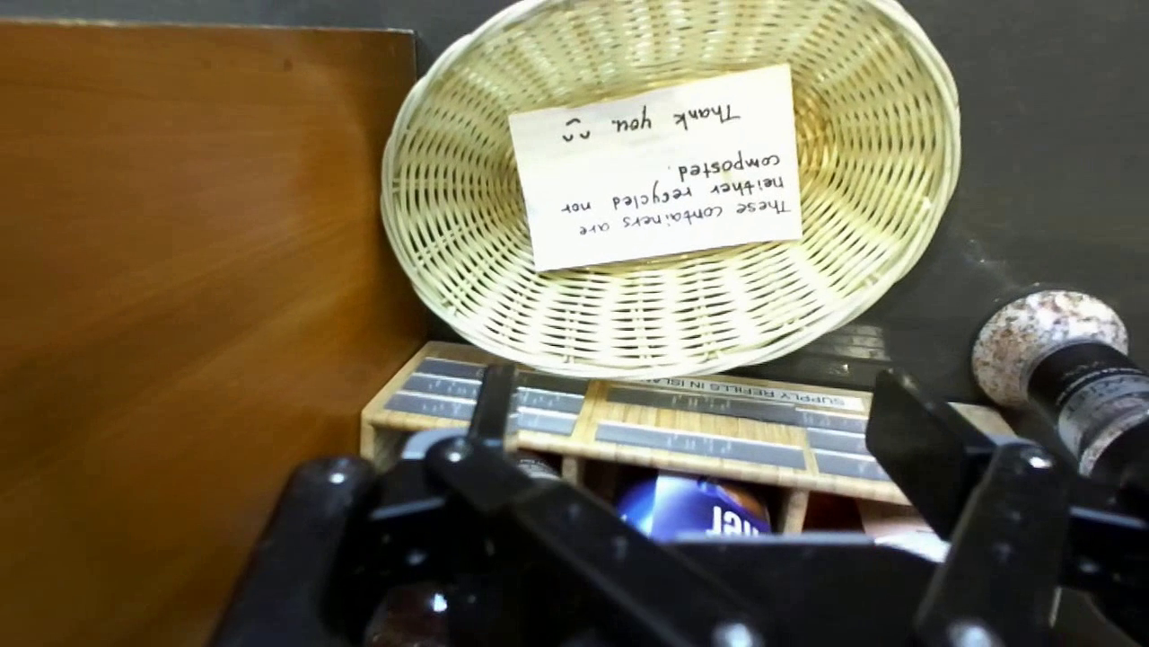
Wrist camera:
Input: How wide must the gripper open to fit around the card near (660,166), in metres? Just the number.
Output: 0.075
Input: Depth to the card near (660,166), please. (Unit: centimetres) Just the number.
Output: 30.5
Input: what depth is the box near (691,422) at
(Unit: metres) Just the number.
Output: 0.299
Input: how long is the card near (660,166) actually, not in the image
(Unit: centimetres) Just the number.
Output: 12.6
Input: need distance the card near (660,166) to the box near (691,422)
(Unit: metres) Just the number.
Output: 0.119
